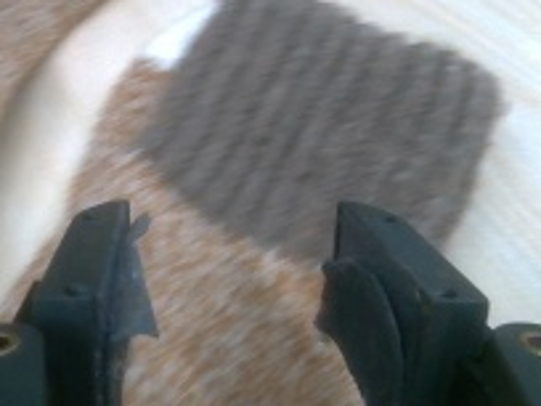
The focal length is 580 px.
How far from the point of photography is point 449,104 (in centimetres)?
15.0

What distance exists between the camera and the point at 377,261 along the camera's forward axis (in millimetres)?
86

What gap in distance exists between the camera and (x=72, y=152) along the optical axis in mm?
172

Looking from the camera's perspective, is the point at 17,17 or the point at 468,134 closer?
the point at 468,134

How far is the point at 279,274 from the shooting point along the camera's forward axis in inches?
5.31

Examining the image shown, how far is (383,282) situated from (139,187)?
2.99 inches

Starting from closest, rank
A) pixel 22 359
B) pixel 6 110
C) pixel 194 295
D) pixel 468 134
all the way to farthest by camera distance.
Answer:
pixel 22 359
pixel 194 295
pixel 468 134
pixel 6 110

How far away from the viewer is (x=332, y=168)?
14.4 cm

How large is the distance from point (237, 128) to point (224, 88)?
1.2cm

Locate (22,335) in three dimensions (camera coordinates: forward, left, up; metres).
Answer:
(0.066, 0.030, -0.016)

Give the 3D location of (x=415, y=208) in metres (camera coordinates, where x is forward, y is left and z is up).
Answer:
(0.142, -0.033, -0.001)

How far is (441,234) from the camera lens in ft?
0.47

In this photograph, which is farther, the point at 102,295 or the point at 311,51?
the point at 311,51

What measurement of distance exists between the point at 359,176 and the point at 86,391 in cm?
9.1

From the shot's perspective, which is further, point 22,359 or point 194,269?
point 194,269

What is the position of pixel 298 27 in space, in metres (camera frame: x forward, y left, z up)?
(0.154, -0.007, 0.046)

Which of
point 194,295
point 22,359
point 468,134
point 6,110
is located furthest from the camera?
point 6,110

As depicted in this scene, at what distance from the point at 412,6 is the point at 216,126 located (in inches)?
3.93

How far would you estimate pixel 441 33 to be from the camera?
0.20 meters

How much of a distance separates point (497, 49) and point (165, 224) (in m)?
0.13

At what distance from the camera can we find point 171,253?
134 mm

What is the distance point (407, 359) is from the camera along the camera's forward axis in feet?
0.24

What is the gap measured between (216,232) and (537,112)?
0.11 meters
